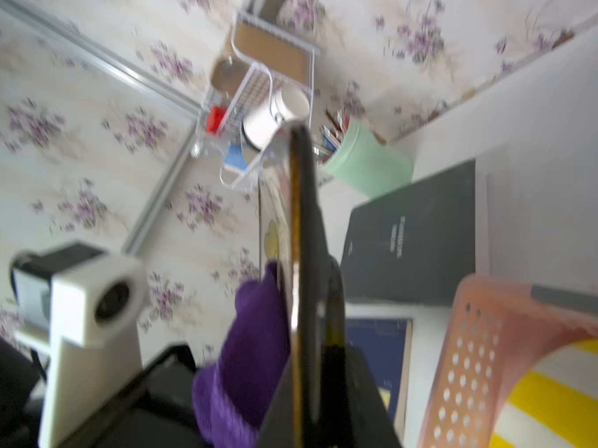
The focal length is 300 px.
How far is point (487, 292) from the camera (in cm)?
27.6
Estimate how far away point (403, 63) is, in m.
0.566
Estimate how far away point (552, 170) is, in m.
0.353
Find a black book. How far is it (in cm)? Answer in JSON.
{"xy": [408, 258], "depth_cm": 43.0}
